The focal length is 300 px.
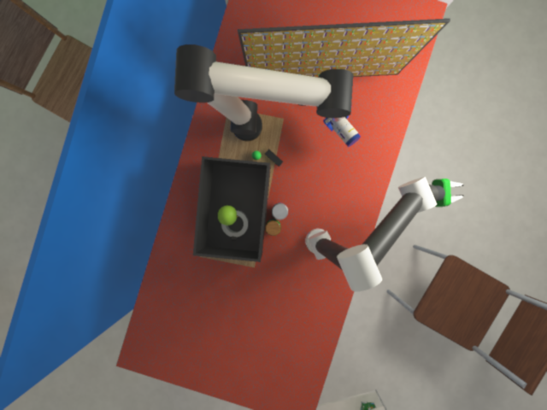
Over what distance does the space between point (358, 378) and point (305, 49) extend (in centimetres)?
224.4

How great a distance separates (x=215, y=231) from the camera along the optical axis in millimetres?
1324

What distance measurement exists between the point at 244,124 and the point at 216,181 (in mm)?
307

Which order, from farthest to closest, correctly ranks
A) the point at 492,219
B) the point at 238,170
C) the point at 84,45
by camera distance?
1. the point at 492,219
2. the point at 84,45
3. the point at 238,170

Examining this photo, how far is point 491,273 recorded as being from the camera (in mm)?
2209

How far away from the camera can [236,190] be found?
132.0 centimetres

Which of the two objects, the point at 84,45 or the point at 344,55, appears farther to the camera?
the point at 84,45

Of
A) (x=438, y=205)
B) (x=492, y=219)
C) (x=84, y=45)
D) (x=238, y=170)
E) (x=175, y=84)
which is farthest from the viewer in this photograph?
(x=492, y=219)

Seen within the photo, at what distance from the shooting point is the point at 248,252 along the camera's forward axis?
1.281m

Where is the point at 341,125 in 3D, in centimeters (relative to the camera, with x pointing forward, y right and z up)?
(113.4, 25.4, 29.6)

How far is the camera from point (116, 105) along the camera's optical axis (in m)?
1.089

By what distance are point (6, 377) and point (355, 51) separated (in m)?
1.543

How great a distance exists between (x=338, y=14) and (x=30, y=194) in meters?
2.381

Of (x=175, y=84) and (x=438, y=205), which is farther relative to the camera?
(x=438, y=205)

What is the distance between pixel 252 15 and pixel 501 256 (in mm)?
2298

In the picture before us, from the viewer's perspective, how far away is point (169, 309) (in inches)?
52.60

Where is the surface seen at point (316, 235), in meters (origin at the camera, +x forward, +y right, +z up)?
(1.195, 0.170, -0.120)

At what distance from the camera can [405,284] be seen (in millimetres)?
2216

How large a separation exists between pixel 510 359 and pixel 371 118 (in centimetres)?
140.6

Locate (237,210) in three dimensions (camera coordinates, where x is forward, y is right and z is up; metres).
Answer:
(1.305, -0.156, -0.024)

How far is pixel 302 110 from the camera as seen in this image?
131.3 cm

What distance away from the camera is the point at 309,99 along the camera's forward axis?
0.848m

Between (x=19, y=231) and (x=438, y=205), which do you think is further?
(x=19, y=231)
